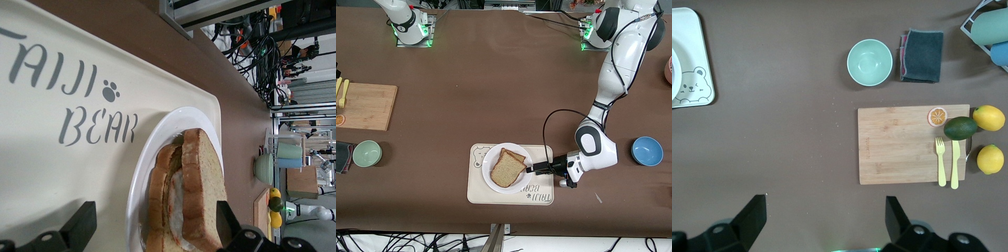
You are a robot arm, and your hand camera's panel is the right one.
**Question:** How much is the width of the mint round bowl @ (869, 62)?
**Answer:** about 11.9cm

